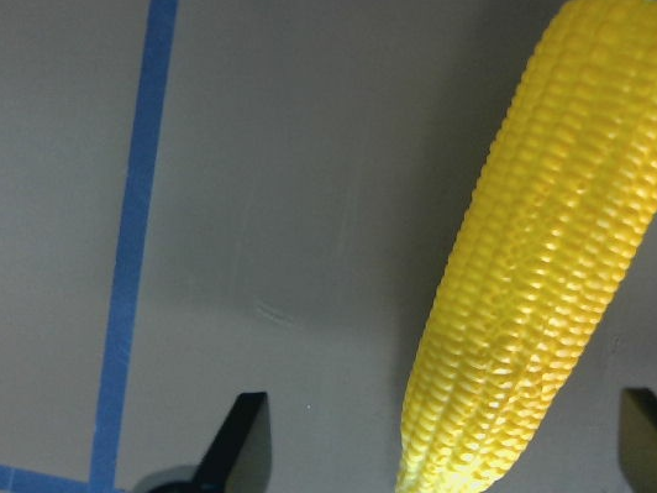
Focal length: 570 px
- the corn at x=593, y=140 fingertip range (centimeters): 8.4
